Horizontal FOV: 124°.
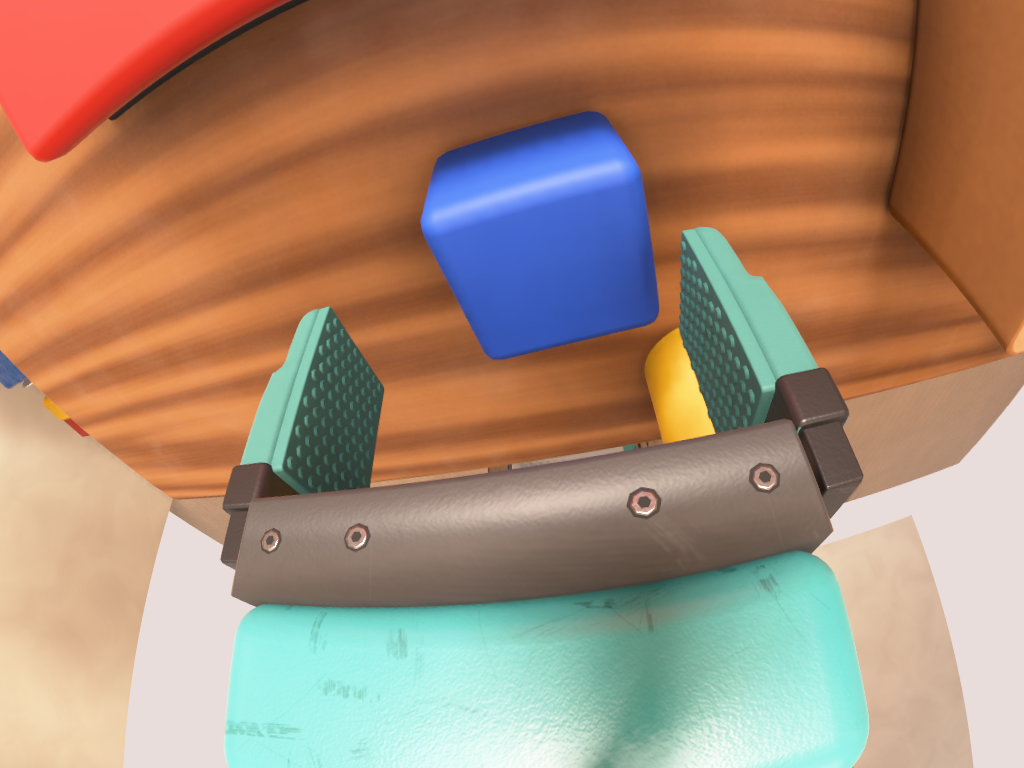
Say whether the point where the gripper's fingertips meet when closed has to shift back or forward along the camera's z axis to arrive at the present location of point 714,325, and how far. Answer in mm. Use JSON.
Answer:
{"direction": "back", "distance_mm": 34}

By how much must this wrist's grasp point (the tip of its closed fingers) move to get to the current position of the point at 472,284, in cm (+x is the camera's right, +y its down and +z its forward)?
(-1.1, -0.9, -0.1)

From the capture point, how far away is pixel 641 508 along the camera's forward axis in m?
0.061

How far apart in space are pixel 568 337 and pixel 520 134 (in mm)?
66

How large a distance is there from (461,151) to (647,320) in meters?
0.080

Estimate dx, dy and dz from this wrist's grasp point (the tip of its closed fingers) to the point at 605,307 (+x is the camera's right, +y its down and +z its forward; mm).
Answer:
(28, -4, 8)

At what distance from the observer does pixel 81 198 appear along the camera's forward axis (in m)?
0.133

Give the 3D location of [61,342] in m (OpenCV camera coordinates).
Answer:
(-0.276, -0.025, 0.194)

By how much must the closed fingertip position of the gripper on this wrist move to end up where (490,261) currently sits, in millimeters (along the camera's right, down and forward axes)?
(-6, -14, -6)

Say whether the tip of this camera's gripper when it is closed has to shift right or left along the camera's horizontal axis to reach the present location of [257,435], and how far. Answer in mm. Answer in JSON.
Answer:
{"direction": "left", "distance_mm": 58}

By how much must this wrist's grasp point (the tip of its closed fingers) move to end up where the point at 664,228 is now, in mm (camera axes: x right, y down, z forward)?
(60, -42, 42)

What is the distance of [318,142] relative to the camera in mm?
138

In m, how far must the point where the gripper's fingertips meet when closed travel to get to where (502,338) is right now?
0.017

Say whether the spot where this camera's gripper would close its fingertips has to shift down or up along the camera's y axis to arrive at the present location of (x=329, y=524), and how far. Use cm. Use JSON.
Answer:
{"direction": "down", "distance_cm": 4.2}

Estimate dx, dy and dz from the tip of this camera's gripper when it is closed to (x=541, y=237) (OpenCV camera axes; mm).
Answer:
(7, -19, -12)

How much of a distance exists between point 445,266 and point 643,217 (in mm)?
55

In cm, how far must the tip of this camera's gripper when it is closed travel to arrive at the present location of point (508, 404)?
12.8

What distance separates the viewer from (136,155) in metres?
0.127

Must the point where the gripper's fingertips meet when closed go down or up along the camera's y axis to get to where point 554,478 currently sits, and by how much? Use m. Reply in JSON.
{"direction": "down", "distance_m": 0.032}

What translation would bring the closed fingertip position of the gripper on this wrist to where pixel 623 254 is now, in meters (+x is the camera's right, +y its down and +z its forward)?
(0.030, -0.017, -0.007)
